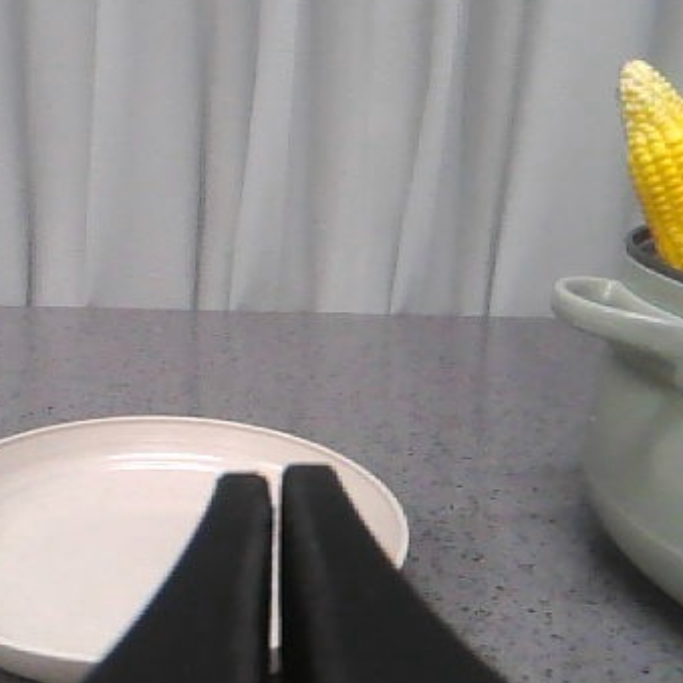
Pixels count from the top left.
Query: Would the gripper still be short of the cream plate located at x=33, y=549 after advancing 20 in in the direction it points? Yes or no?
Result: No.
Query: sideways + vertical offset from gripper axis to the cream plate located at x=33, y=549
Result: Left by 3.6 in, down by 6.9 in.
